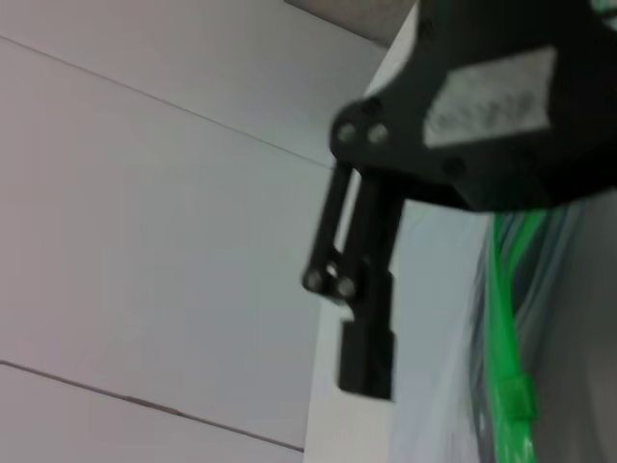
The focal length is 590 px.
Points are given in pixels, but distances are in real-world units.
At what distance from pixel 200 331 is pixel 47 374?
0.474ft

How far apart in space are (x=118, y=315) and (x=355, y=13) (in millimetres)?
595

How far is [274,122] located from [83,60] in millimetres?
244

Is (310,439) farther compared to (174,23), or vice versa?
(174,23)

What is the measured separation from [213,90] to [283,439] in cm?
44.4

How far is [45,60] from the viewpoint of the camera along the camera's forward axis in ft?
2.264

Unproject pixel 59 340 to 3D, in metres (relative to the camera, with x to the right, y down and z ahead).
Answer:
(-0.223, 0.099, 0.545)

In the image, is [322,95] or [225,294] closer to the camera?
[225,294]

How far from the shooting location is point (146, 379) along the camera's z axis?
556 millimetres

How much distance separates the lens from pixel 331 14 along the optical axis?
91.7 centimetres

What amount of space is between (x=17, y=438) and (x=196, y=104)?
431 mm

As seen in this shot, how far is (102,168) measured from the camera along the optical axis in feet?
2.139

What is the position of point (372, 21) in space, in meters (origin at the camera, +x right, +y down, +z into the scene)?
(0.109, -0.329, 0.914)

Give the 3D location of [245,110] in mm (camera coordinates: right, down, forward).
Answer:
(-75, -163, 774)

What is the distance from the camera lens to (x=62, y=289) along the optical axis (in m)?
0.570

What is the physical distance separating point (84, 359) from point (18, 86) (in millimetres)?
324

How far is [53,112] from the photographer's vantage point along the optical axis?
2.173ft

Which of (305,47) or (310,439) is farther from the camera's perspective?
(305,47)

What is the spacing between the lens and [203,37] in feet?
2.645

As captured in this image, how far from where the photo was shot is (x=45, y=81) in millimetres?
678

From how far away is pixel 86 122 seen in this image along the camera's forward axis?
67.3cm
